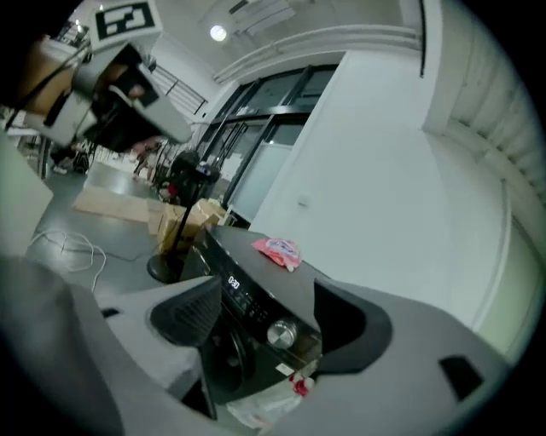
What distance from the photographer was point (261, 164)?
191.2cm

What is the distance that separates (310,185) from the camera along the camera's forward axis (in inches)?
42.74

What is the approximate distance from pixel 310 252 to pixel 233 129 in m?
2.864

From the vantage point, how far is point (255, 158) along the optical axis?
6.612 ft

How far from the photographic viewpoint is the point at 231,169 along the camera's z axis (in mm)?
2225

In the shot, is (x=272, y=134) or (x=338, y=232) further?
(x=272, y=134)

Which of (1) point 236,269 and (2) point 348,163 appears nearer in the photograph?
(1) point 236,269

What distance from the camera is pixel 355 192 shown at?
2.890ft

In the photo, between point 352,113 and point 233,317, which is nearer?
point 233,317

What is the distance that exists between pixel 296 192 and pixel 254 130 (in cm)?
184.1

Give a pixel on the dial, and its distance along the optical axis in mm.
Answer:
(281,334), 222 mm

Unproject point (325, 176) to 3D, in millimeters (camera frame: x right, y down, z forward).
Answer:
(492, -345, 1033)

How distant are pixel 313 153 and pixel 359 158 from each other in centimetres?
42.2

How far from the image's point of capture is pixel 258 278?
0.334 metres

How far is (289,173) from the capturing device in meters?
1.222

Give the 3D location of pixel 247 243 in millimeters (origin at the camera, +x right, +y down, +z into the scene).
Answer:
(-94, 122, 581)

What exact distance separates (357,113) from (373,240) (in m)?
1.249

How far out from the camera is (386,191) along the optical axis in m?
0.753
